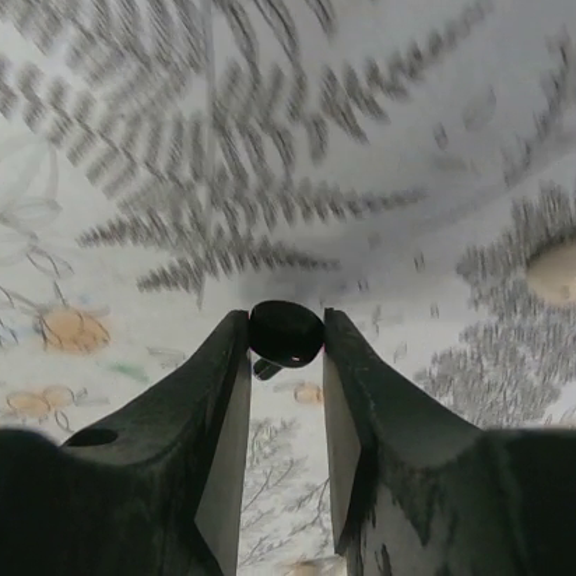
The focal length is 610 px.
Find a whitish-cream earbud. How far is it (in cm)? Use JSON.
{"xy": [572, 274], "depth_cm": 14.7}
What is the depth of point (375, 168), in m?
0.13
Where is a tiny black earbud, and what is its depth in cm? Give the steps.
Position in the image: (284, 334)
Opposite edges: (279, 301), (293, 368)
Size in pixels = √((293 − 279)² + (368 − 301)²) = 68 px
Physical size ≈ 1.7 cm
Distance from the camera = focal length × physical size / size in pixels = 610 × 1.7 / 68 = 15.2 cm
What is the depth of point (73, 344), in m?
0.16
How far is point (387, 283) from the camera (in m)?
0.16
